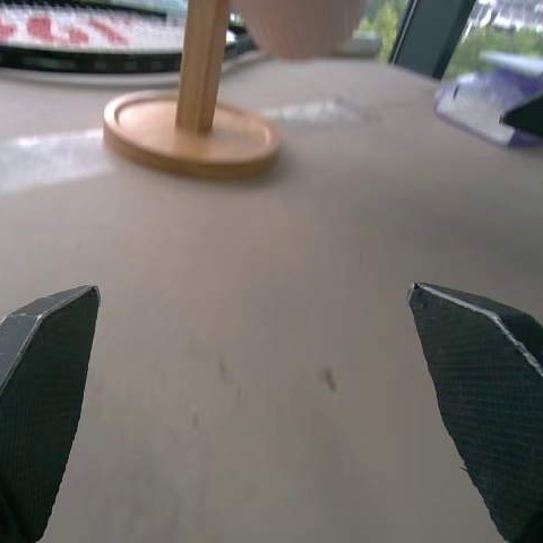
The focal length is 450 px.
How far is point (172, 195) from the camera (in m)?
0.240
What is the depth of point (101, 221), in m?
0.208
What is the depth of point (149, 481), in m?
0.115
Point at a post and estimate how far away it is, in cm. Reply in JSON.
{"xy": [208, 16], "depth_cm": 24.2}
